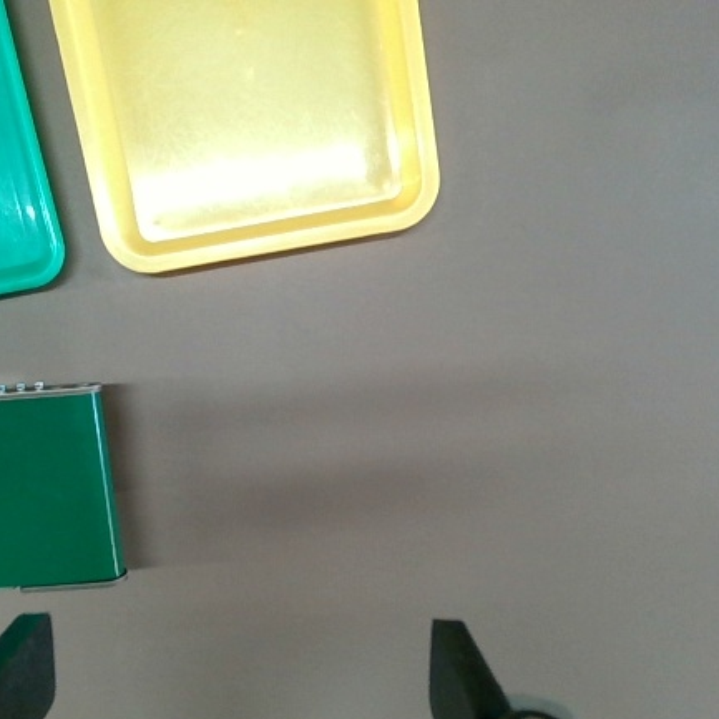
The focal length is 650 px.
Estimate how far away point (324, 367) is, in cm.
53.9
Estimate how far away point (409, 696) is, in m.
0.600
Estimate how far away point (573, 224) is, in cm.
51.7
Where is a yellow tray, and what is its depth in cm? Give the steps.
Location: (249, 128)
Edges: (81, 139), (427, 94)
Apparent span = sqrt((427 - 81)^2 + (139 - 94)^2) = 349 px
Real span ≈ 26.2 cm
Distance = focal length * real span / apparent span = 650 * 26.2 / 349 = 48.8 cm
